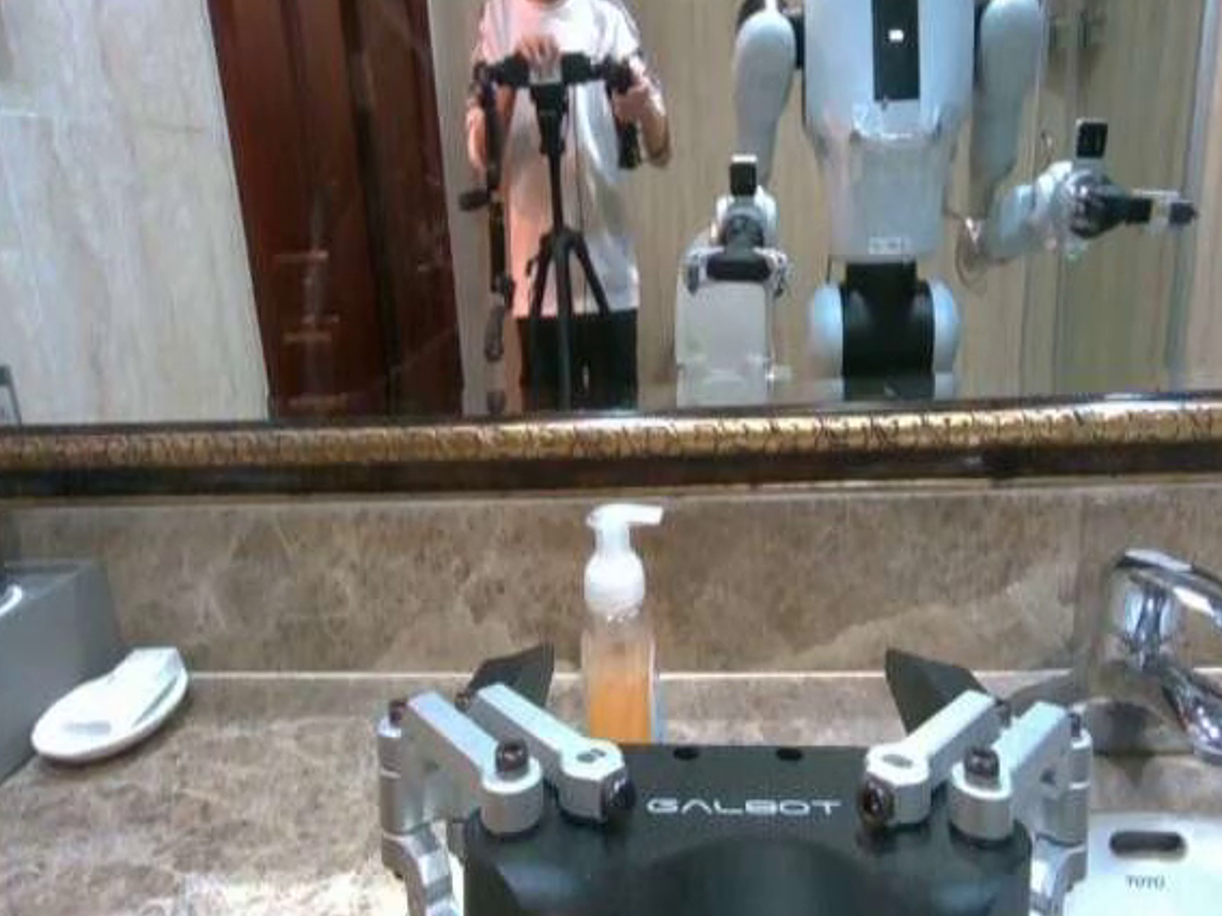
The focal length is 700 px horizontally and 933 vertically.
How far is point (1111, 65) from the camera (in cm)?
247.3
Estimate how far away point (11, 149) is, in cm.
81.7
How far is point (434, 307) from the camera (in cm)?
196.0
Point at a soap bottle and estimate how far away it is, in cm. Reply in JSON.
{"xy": [613, 632], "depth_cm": 47.0}
